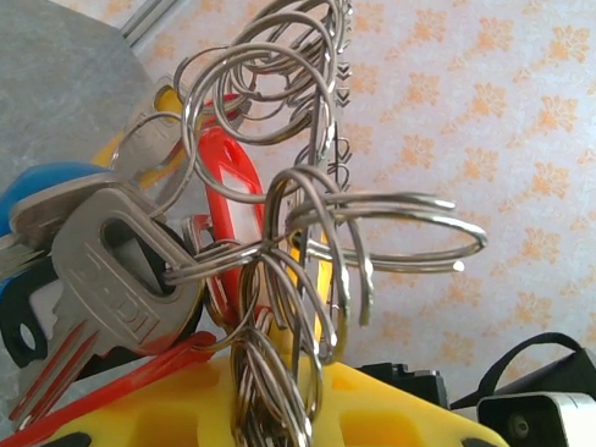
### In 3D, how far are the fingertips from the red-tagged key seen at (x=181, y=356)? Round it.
roughly 2 centimetres

